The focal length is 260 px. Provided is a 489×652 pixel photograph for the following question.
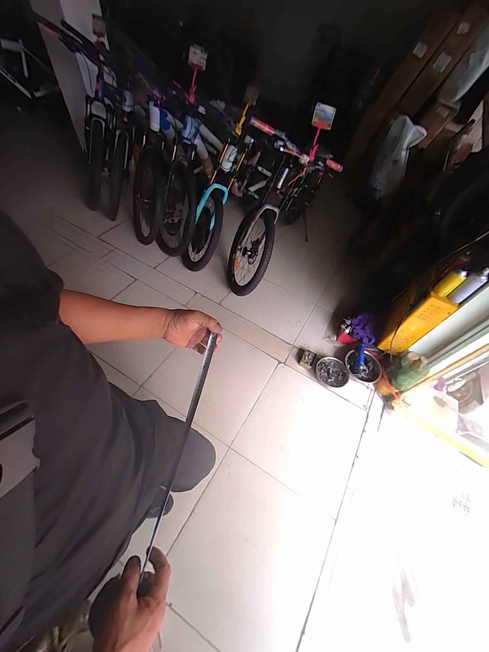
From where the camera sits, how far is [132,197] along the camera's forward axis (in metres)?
1.92

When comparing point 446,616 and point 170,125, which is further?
point 170,125

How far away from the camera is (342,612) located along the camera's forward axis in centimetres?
102.5

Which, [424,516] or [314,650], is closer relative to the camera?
[314,650]

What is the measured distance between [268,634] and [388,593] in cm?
51.9

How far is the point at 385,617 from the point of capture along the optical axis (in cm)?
101.9

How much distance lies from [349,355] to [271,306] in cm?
61.9

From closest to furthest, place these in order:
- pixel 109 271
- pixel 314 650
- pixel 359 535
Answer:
pixel 314 650 → pixel 359 535 → pixel 109 271

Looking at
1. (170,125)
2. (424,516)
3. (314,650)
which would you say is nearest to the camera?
(314,650)

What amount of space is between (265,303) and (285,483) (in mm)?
1121

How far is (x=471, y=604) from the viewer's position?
1.22 meters

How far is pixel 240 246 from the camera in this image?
1.68 m

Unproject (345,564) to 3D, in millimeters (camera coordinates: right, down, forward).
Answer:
(438, 1035, 1112)

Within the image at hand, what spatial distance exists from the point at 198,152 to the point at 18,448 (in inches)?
79.13

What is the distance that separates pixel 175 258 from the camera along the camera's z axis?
6.414ft

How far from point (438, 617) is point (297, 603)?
2.613 feet

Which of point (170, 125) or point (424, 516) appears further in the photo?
point (170, 125)

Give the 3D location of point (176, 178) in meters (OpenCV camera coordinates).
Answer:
(-0.447, -0.967, 1.681)

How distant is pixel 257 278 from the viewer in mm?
1683

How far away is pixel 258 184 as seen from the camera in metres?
2.13

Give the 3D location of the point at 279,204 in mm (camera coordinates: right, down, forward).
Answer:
(208, -724, 1530)

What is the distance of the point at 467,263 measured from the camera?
3.674 feet

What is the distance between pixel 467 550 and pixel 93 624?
5.931 feet
